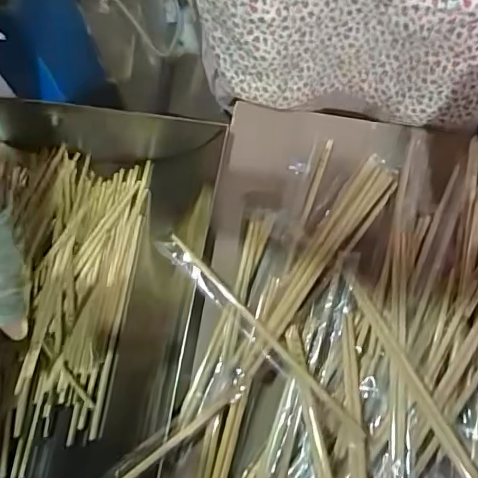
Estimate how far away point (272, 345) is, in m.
0.419
